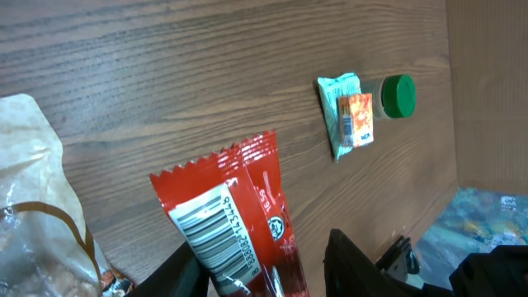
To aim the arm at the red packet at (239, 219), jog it 0.6 cm left and 2.1 cm up.
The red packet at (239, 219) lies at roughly 7.6 cm from the camera.
